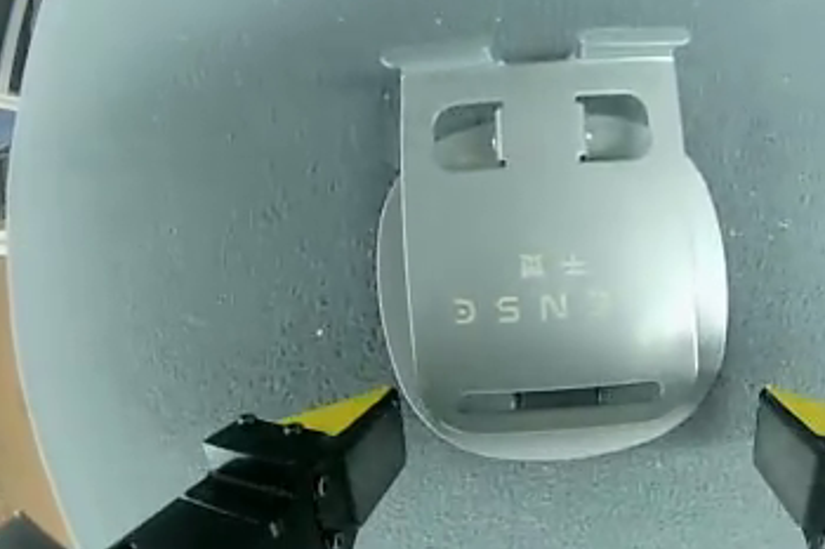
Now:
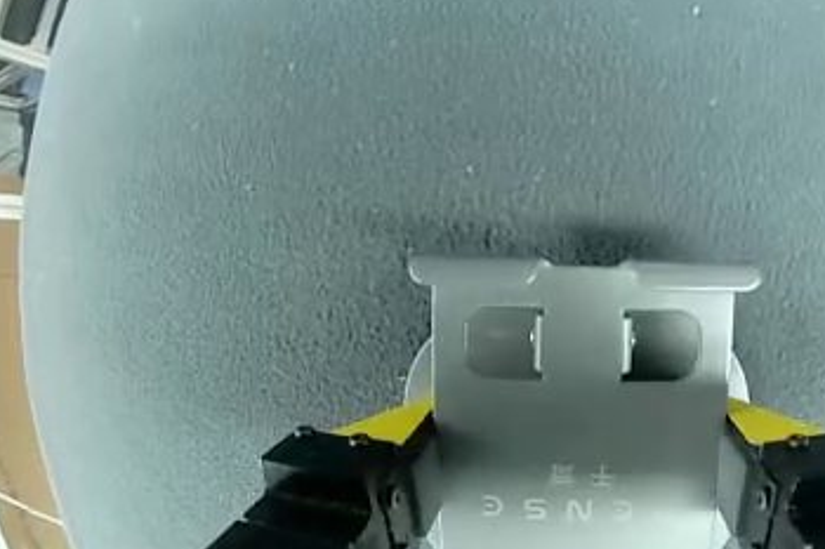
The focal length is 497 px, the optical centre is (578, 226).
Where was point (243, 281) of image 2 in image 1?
[227, 166]
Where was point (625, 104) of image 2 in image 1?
out of view
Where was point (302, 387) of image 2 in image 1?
[283, 255]
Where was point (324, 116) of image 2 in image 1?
[301, 7]
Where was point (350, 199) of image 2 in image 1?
[326, 67]
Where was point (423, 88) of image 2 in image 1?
out of view
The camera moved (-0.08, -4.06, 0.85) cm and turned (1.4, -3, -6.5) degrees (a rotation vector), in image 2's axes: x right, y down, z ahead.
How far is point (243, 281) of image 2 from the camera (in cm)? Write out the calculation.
Match in image 1: (227, 166)
Lens distortion: too large to triangulate
Depth ≈ 11.3 cm
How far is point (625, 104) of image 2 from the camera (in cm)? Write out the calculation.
Match in image 1: out of view, so can't triangulate
Depth ≈ 11.4 cm
